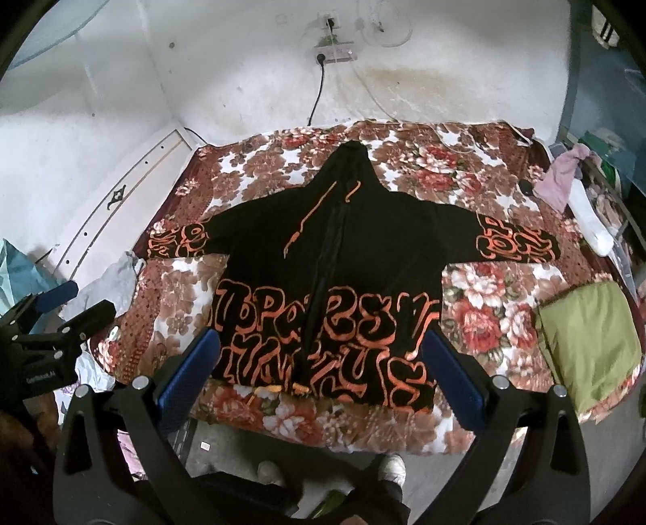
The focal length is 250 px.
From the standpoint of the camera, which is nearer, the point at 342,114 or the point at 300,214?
the point at 300,214

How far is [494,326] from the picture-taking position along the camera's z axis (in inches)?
19.07

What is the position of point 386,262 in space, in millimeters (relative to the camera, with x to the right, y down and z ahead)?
(164, 3, 630)

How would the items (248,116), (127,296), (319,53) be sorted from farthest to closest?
1. (248,116)
2. (319,53)
3. (127,296)

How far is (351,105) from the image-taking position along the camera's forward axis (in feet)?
3.320

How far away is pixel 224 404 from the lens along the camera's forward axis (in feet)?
1.510

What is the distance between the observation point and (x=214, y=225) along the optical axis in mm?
857

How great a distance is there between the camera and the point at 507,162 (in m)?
0.820

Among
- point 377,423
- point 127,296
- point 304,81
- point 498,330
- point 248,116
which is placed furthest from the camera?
point 248,116

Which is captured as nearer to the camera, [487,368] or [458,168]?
[487,368]

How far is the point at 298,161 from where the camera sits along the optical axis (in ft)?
3.386

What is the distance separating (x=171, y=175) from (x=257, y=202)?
683mm

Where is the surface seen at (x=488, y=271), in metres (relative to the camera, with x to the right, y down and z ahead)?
(0.458, 0.030, 0.575)

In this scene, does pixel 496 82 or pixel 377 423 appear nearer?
pixel 377 423

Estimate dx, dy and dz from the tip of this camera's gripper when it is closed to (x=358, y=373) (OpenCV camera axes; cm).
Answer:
(7.0, 18.8, 32.8)

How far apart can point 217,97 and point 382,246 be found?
3.863 ft

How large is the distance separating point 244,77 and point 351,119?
1.941 ft

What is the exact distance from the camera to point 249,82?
96.0 cm

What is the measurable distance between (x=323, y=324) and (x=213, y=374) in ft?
0.945

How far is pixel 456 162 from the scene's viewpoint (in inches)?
34.58

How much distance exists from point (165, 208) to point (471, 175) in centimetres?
136.9

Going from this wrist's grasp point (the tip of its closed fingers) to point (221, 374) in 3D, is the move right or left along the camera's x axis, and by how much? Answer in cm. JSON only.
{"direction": "left", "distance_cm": 23.4}

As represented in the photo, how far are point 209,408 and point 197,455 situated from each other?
769 mm

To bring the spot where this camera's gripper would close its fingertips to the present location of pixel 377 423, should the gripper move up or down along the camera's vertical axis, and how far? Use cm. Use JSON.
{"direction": "down", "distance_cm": 27.8}

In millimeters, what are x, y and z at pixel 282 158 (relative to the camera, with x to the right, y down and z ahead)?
(-185, -468, 1057)

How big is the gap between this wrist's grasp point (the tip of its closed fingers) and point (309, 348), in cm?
42.1

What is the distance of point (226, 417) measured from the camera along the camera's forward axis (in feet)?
1.504
